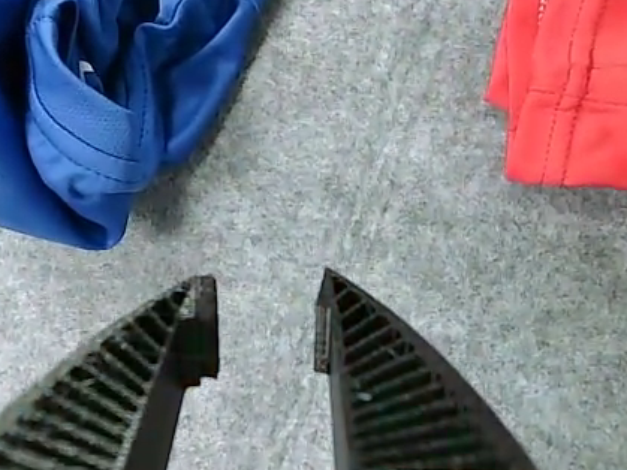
Prompt: depth of the crumpled blue shirt located at (77, 27)
Roughly is fine. Say it as you would aloud.
Response: two hundred twenty millimetres

Prompt: The spot at pixel (557, 234) is how far from the camera? Roughly is fine. Say it as you would aloud.
Response: two hundred forty millimetres

Prompt: In this picture, how far from the camera is the spot at pixel (316, 39)? Roughly is fine. Say it as you would aloud.
Response: two hundred sixty-two millimetres

Prompt: Estimate how far from the lens the spot at pixel (614, 461) is. Roughly is fine. Say it as you would aloud.
Response: two hundred thirty-six millimetres

Prompt: Work out whether the spot at pixel (389, 331) or the spot at pixel (379, 189) is the more distant one.
Response: the spot at pixel (379, 189)

